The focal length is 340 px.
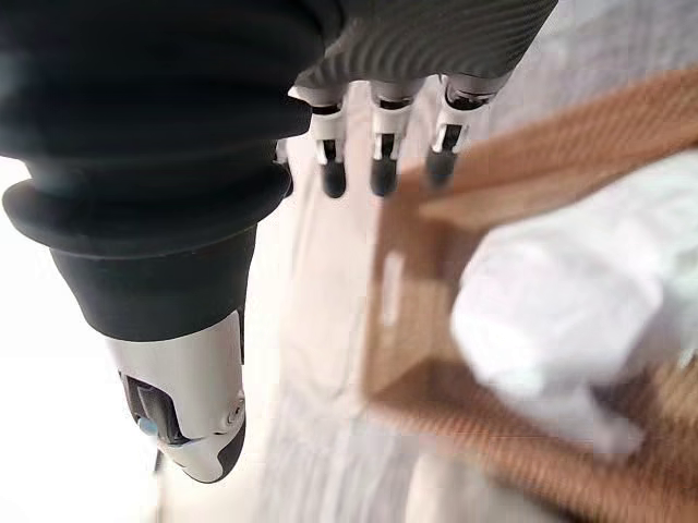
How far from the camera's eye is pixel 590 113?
283 mm

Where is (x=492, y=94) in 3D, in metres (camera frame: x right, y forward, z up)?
(0.061, 0.132, 0.071)

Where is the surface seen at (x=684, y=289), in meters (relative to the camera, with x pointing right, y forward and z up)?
(0.229, 0.222, -0.007)

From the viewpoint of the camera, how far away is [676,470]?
23.4 centimetres

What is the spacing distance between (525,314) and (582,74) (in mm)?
400

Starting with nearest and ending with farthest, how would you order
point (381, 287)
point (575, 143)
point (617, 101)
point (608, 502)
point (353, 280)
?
point (608, 502)
point (617, 101)
point (575, 143)
point (381, 287)
point (353, 280)

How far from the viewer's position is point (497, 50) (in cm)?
9.8

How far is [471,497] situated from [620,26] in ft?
1.925

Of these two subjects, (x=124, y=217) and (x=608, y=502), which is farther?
(x=608, y=502)

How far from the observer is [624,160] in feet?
1.044

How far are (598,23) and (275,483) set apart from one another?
1.184 meters

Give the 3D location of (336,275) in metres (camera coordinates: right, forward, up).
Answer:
(0.006, 0.840, 0.008)

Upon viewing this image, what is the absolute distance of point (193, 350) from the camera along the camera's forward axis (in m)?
0.065

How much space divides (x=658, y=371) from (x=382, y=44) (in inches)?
13.06

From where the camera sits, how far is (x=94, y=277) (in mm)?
53

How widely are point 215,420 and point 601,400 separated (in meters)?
0.324

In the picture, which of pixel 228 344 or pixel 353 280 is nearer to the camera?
pixel 228 344

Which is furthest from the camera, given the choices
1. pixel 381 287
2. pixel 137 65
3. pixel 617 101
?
pixel 381 287

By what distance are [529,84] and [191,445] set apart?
64.5 centimetres

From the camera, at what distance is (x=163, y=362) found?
6.4 centimetres

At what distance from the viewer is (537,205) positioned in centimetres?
38.6

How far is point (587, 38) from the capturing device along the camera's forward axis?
0.462 metres

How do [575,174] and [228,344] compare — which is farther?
[575,174]
